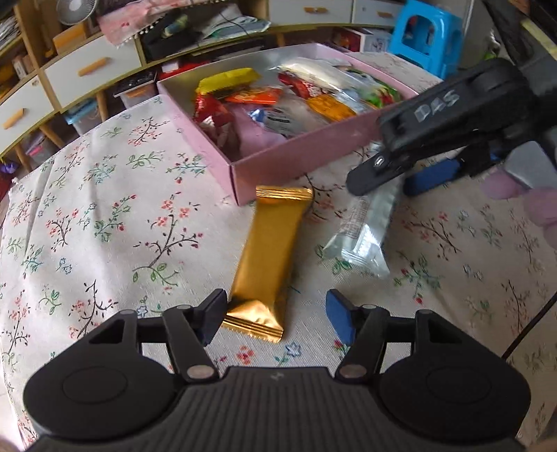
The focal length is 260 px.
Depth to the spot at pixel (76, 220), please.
The spot at pixel (76, 220) sits about 20.1 centimetres away.

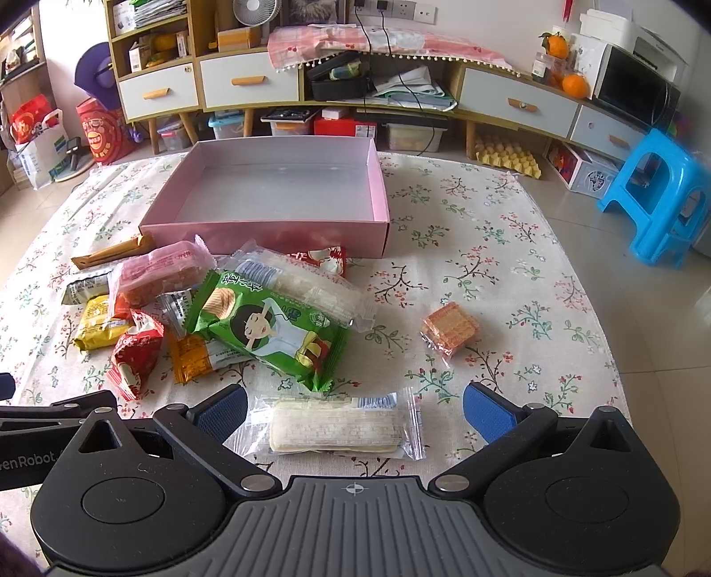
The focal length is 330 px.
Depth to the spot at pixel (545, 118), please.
The spot at pixel (545, 118) sits about 94.5 centimetres away.

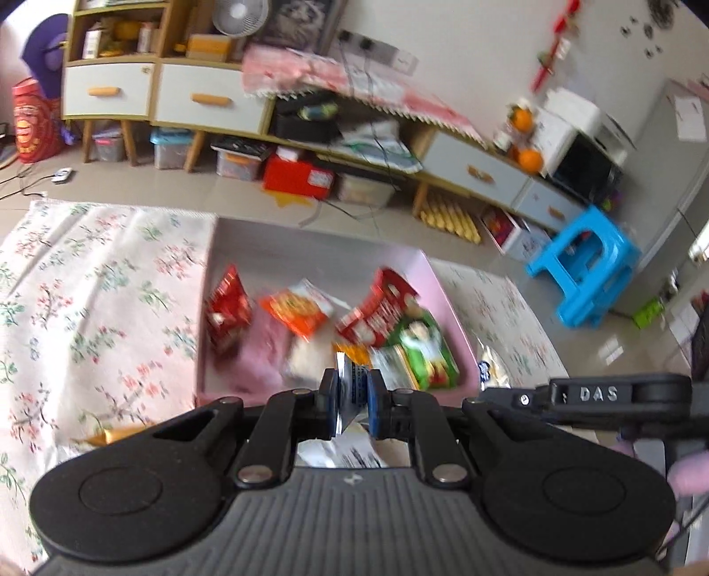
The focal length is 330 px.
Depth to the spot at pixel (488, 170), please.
The spot at pixel (488, 170) sits about 110.6 centimetres away.

